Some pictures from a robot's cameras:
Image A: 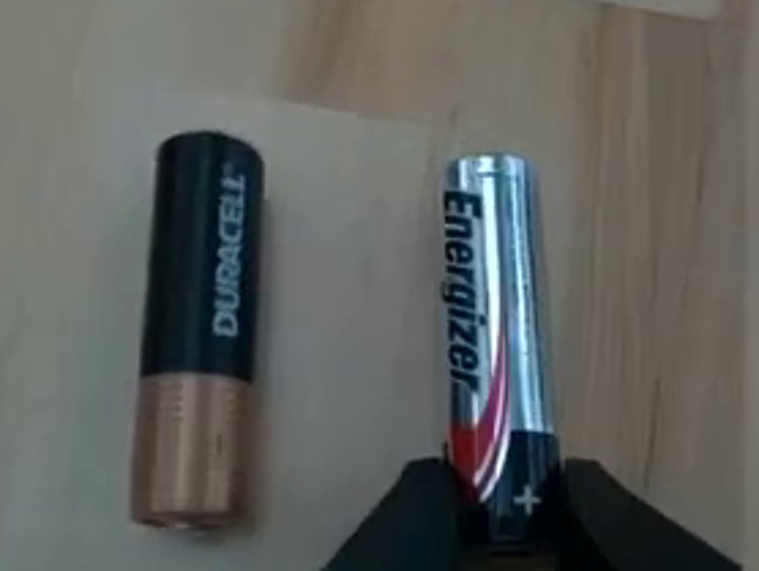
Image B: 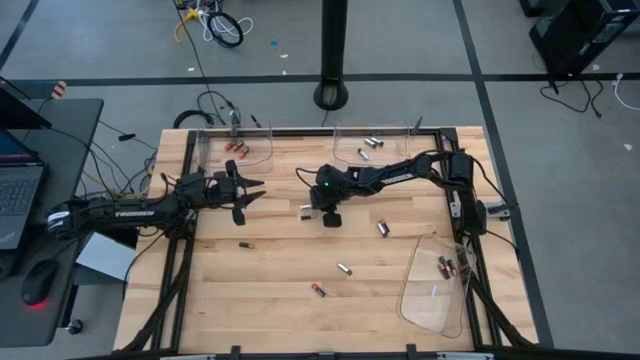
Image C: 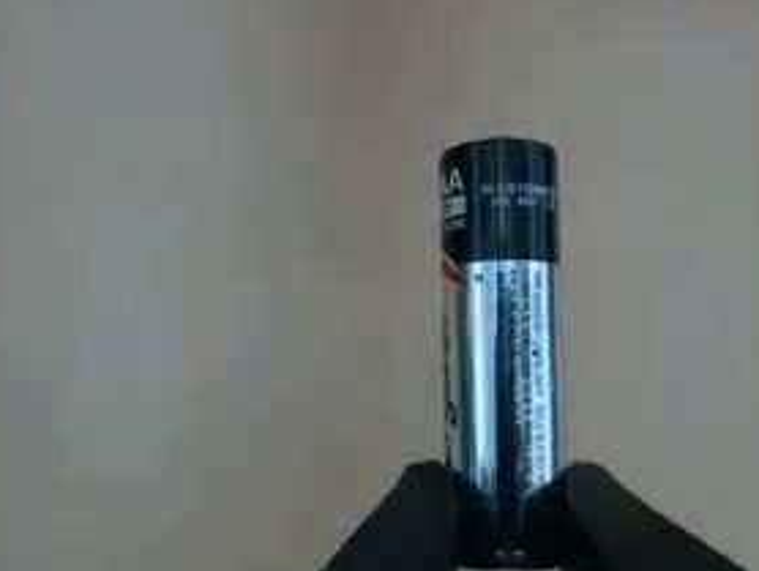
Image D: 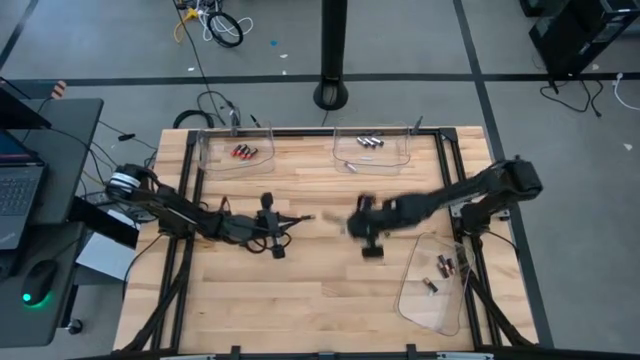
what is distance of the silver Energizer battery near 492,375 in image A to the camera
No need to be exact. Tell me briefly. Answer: Around 0.11 m.
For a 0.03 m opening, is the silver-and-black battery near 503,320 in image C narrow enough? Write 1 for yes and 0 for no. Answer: 1
